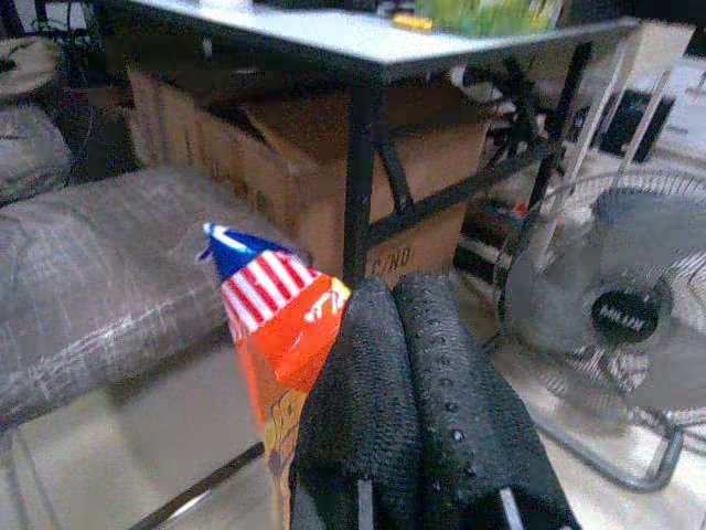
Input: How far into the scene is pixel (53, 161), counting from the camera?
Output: 881 mm
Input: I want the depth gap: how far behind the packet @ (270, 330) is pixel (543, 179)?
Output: 892 mm
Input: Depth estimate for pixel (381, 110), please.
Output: 496 mm
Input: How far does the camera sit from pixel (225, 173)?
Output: 849 mm
